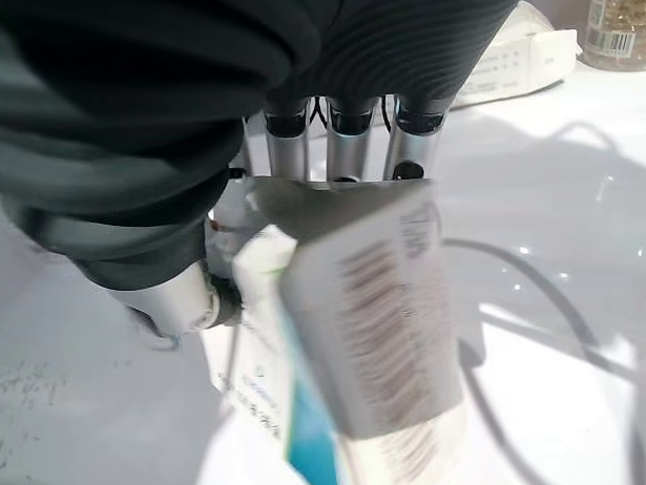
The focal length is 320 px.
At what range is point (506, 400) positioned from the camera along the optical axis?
4.54 inches

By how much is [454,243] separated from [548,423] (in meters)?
0.081

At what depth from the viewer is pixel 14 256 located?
0.813 ft

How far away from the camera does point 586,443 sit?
0.334 ft

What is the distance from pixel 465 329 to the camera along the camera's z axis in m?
0.135

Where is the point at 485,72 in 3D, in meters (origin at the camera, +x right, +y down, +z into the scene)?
(0.093, -0.097, 0.188)

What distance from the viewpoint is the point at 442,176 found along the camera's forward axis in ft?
0.630

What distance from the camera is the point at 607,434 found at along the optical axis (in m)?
0.101

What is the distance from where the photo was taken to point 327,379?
0.068 metres

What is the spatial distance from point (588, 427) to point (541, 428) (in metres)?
0.014

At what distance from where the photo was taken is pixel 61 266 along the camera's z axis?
24.1cm

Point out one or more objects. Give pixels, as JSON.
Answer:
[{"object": "box", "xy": [379, 306]}]

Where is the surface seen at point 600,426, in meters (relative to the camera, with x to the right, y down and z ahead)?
(0.088, 0.059, 0.103)
